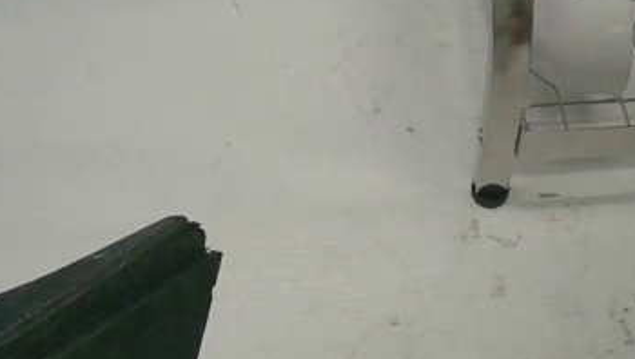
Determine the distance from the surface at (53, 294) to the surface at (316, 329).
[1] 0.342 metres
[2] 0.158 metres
1
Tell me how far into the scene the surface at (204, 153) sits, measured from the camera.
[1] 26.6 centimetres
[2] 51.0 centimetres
2
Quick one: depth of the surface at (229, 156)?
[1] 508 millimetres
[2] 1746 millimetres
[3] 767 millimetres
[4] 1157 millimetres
1
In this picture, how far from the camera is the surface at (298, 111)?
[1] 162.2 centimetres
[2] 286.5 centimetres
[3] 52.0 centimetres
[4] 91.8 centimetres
3
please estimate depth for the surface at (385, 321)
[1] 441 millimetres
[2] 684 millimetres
1
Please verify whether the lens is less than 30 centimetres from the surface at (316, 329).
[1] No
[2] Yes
1
